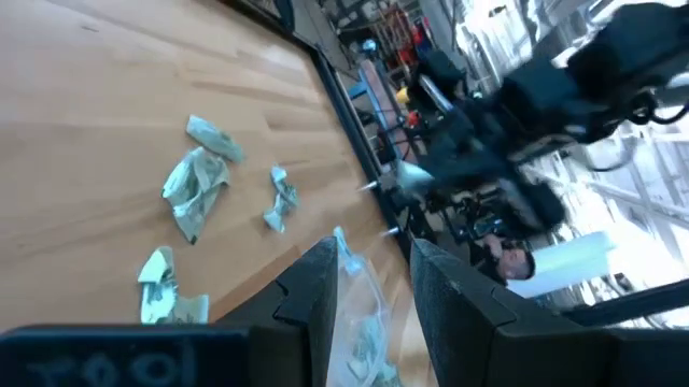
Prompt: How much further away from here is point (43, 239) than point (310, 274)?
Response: Approximately 0.088 m.

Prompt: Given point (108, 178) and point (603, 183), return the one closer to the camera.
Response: Point (108, 178), it seems.

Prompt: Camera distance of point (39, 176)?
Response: Point (39, 176) sits about 0.178 m away.

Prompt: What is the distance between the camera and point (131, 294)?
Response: Around 0.196 m.

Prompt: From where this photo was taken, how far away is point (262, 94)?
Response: About 0.454 m from the camera.

